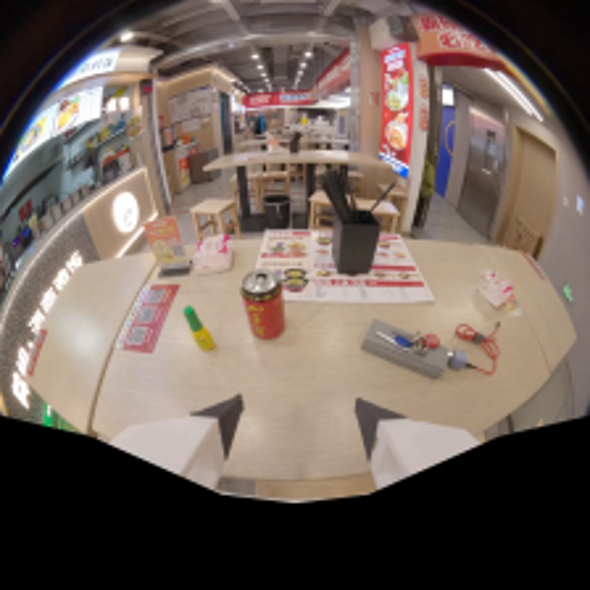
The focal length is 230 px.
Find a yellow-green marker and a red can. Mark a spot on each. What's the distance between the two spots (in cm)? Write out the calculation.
Yellow-green marker: pixel (198, 327), depth ≈ 34.5 cm
Red can: pixel (264, 304), depth ≈ 33.7 cm
Difference across the image ≈ 11.6 cm
Depth difference = 34.5 − 33.7 = 0.8 cm
Total distance = √(difference across the image² + depth difference²) = √(11.6² + 0.8²) = 11.6 cm
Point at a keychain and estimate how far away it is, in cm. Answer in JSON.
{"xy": [430, 341], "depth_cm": 33.5}
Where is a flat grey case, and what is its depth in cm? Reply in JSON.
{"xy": [406, 348], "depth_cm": 33.4}
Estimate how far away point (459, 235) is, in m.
2.228
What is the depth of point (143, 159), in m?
1.915
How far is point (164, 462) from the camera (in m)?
0.053
